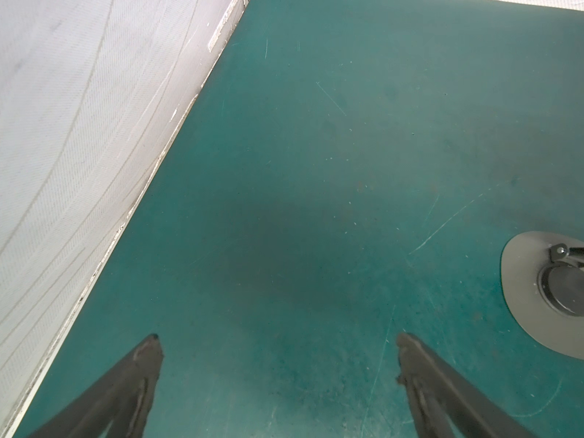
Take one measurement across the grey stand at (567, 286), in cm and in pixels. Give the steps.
True span ≈ 8.3 cm
Endpoints: (567, 236), (567, 354)
Apparent span = 354 - 236 = 118 px
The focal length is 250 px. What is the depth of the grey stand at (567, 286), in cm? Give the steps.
Depth = focal length · true span / apparent span = 250 · 8.3 / 118 = 17.6 cm
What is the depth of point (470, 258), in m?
0.194
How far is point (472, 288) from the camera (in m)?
0.186
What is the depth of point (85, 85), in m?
0.195
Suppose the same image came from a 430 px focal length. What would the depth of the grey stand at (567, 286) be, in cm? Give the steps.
Depth = focal length · true span / apparent span = 430 · 8.3 / 118 = 30.2 cm
